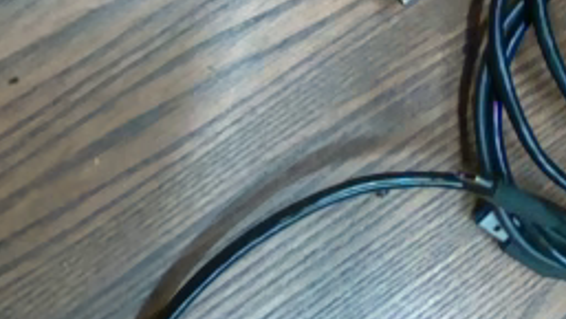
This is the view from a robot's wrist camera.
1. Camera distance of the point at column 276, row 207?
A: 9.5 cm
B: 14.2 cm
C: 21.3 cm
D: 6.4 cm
C: 21.3 cm
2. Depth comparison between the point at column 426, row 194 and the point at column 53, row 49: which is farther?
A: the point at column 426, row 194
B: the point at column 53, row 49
A: the point at column 426, row 194
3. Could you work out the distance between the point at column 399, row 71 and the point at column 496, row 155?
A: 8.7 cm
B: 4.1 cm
B: 4.1 cm
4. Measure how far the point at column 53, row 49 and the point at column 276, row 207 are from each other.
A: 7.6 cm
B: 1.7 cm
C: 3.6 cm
A: 7.6 cm
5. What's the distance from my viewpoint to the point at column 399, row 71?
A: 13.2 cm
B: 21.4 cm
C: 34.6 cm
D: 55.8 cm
B: 21.4 cm
